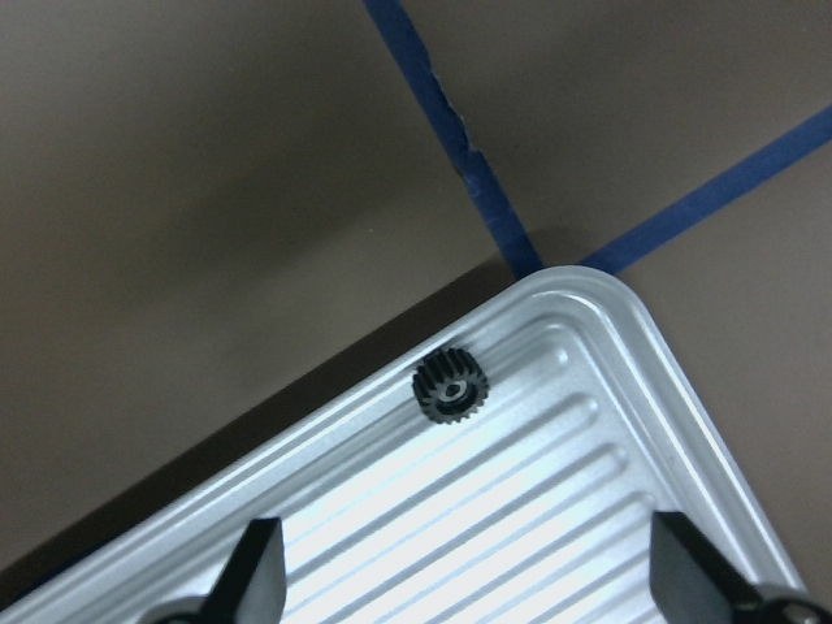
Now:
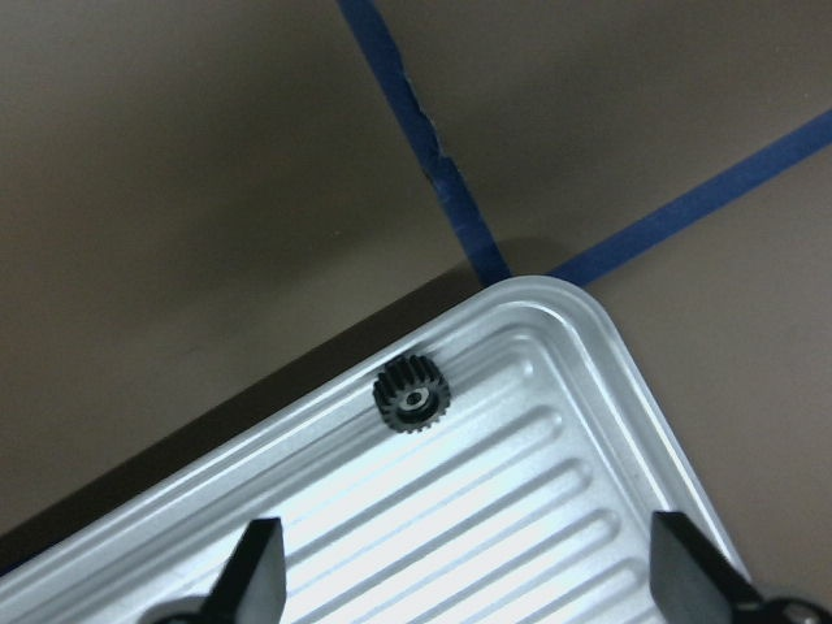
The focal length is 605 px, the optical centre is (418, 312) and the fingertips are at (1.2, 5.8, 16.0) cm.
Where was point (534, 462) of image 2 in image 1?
[571, 447]
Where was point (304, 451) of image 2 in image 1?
[348, 443]
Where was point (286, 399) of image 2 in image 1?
[327, 396]
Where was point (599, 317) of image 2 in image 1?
[633, 304]
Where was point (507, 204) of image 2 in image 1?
[538, 195]
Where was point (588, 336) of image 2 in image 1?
[621, 322]
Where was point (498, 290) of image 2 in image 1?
[532, 281]
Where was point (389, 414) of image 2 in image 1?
[429, 406]
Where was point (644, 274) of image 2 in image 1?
[675, 260]
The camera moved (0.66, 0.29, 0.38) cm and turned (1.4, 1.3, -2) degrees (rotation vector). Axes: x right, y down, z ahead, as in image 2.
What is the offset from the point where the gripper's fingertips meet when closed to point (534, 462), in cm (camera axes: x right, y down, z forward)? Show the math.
In image 1: (571, 447)
Lens distortion: small
With the camera's turn undone = (571, 447) rotated by (-1.4, -1.3, 2) degrees = (552, 467)
Shift in x = 552 - 534 = 18 px
Pixels from centre = 552 - 418 = 134 px
Depth = (focal length * move right - pixels from centre * move ahead) / shift = (605 * 0.66 - 134 * 0.38) / 18 = (399.3 - 50.92) / 18 = 348.38 / 18 = 19.4 cm
Right of the camera = (x - centre x) * depth / focal length = (534 - 418) * 19.4 / 605 = 3.7 cm
Down from the camera = (y - centre y) * depth / focal length = (462 - 312) * 19.4 / 605 = 4.8 cm
Offset = (right, down, depth) - fingertips = (3.7, 4.8, 19.4) - (1.2, 5.8, 16.0) = (2.5, -1.0, 3.4) cm
Between the fingers? no
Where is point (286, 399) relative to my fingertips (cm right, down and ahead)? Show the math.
In image 1: (327, 396)
Lens distortion: small
With the camera's turn undone = (327, 396) rotated by (-1.4, -1.3, 2) degrees = (309, 408)
Shift in x = 309 - 286 = 23 px
Pixels from centre = 309 - 418 = -109 px
Depth = (focal length * move right - pixels from centre * move ahead) / shift = (605 * 0.66 - (-109) * 0.38) / 23 = (399.3 - (-41.42)) / 23 = 440.72 / 23 = 19.2 cm
Right of the camera = (x - centre x) * depth / focal length = (286 - 418) * 19.2 / 605 = -4.2 cm
Down from the camera = (y - centre y) * depth / focal length = (399 - 312) * 19.2 / 605 = 2.8 cm
Offset = (right, down, depth) - fingertips = (-4.2, 2.8, 19.2) - (1.2, 5.8, 16.0) = (-5.4, -3.0, 3.2) cm
Between the fingers? no
